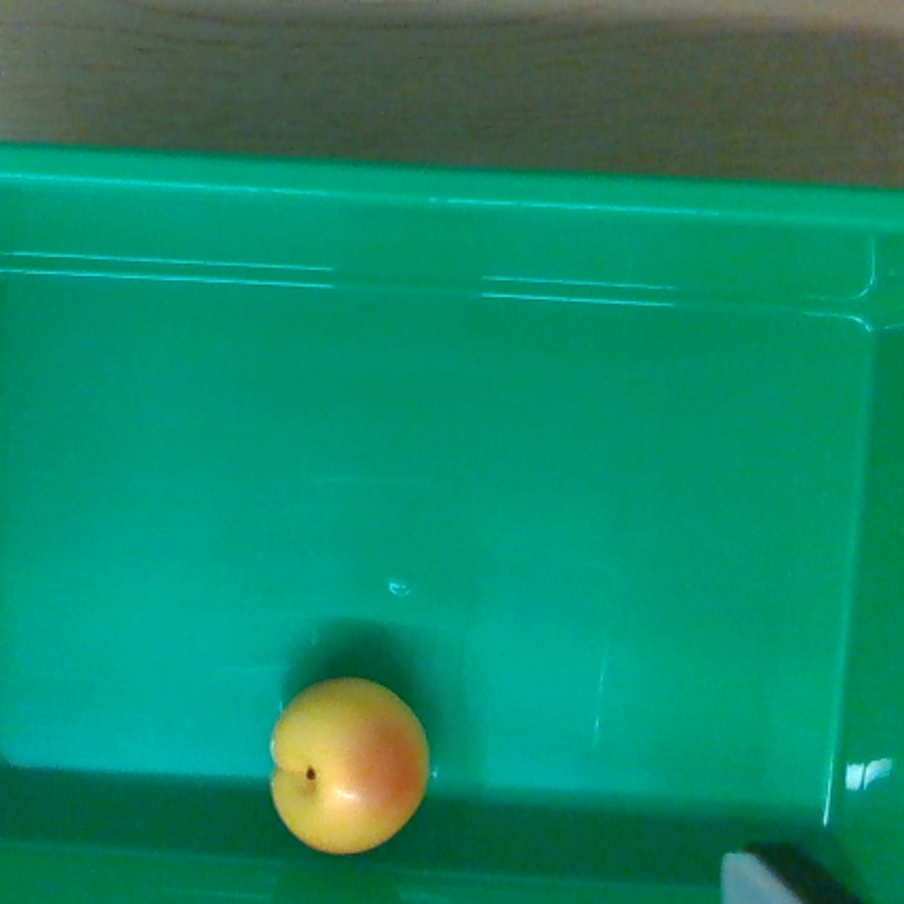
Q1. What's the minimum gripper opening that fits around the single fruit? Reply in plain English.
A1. That'd be about 5.7 centimeters.

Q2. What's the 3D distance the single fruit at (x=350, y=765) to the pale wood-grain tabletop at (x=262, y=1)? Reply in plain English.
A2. Roughly 28.5 centimeters.

